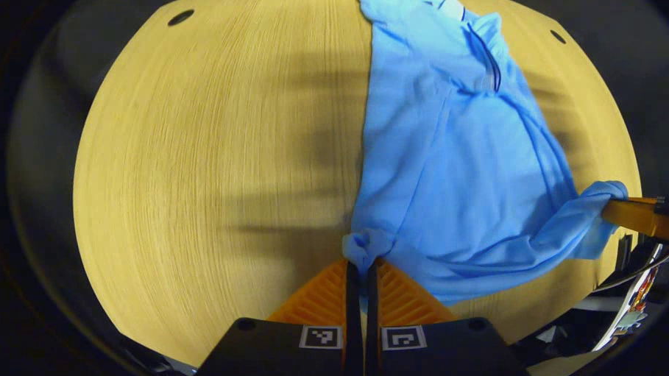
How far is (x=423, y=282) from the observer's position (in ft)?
0.49

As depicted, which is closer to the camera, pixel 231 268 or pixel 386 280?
pixel 386 280

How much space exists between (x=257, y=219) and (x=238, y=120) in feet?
0.36

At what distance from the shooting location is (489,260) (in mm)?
159

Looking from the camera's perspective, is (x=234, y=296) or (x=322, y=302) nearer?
(x=322, y=302)

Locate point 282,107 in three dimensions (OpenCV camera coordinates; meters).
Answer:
(-0.052, -0.087, 0.212)

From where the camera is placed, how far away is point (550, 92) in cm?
20.6

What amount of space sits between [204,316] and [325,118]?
253mm

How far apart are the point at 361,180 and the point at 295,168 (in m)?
0.06

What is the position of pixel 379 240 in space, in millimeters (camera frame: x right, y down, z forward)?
(28, 39, 145)

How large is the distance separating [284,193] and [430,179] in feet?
0.40

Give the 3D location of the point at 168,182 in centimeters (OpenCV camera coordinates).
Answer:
(-17.6, -0.2, 20.3)

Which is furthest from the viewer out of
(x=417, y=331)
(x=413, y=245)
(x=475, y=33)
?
(x=475, y=33)

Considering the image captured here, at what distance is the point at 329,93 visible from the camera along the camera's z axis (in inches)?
8.39

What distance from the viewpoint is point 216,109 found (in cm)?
21.7

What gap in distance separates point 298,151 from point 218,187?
0.08 meters

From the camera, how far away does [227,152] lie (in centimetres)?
20.5

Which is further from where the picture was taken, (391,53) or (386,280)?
(391,53)

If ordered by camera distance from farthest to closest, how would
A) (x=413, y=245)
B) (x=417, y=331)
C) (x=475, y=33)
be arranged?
(x=475, y=33) > (x=413, y=245) > (x=417, y=331)

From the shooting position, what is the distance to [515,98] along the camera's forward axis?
0.639 feet

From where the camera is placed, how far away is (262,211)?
0.19m

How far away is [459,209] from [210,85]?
0.30m

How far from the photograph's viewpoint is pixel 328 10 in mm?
243
